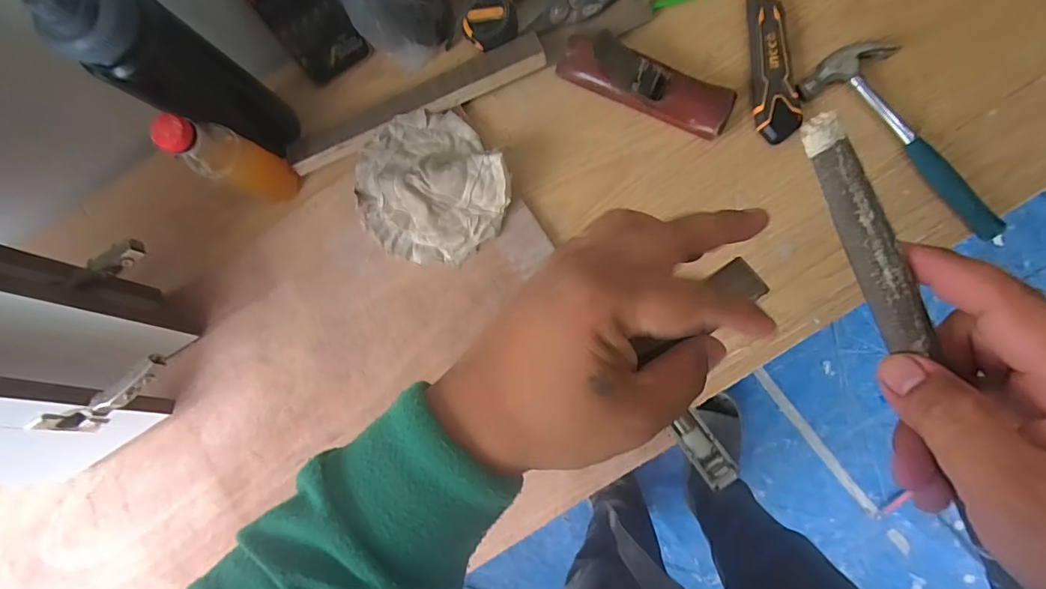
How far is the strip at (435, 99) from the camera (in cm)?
57.2
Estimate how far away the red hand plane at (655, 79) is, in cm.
53.8
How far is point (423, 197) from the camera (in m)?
0.542
